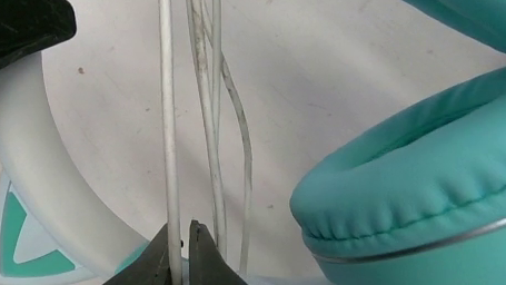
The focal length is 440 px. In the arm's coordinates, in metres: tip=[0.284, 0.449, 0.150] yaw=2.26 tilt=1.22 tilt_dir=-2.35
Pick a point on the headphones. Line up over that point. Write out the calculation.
Headphones: pixel (464, 179)
Spot straight below the gripper: (251, 277)
Offset right in the image ≈ 0.073 m
Offset up in the image ≈ -0.002 m
Image right, in the arm's axes = (cos(yaw), sin(yaw)) = (cos(2.26), sin(2.26)) = (-0.636, 0.772)
Image up, in the arm's axes = (-sin(yaw), cos(yaw)) = (-0.772, -0.636)
Move = offset right × image right + offset up × image up = 0.073 × (-0.636, 0.772) + (-0.002) × (-0.772, -0.636) = (-0.045, 0.058) m
Target = tip + move = (0.284, 0.449) + (-0.045, 0.058) = (0.239, 0.507) m
Length of the move = √((-0.045)² + 0.058²) = 0.073 m
Lined up before the move (within 0.02 m)? 0.073 ≥ 0.02, so no
